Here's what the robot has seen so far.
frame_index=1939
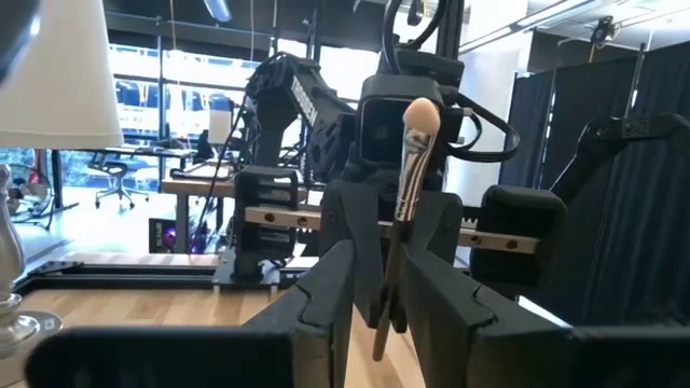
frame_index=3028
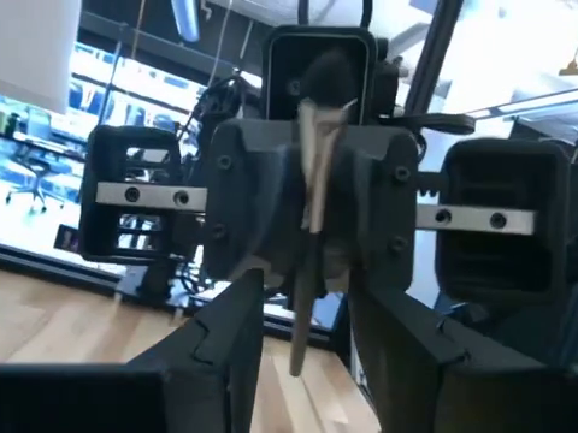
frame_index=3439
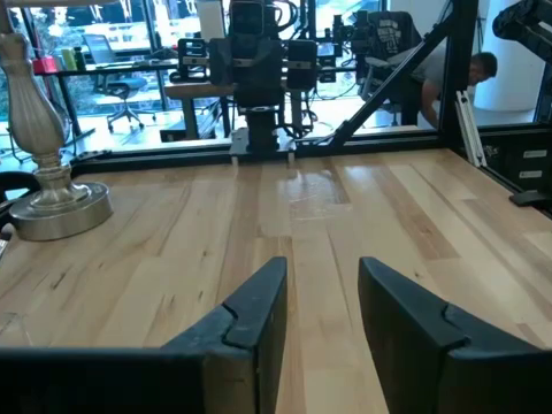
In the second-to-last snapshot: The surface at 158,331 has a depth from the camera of 2 feet.
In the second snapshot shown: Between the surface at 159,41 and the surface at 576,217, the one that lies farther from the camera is the surface at 159,41.
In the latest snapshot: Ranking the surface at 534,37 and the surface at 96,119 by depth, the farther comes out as the surface at 96,119.
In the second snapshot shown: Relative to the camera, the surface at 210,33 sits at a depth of 13 feet.
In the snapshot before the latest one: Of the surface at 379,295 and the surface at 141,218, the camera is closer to the surface at 379,295.
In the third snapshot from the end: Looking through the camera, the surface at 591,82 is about 7 feet away.
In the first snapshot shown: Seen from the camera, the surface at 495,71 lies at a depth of 11 feet.
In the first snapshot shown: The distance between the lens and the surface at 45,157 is 12 feet.
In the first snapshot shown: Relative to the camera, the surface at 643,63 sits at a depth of 6 feet.
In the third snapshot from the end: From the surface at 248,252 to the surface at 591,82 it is 9 feet.
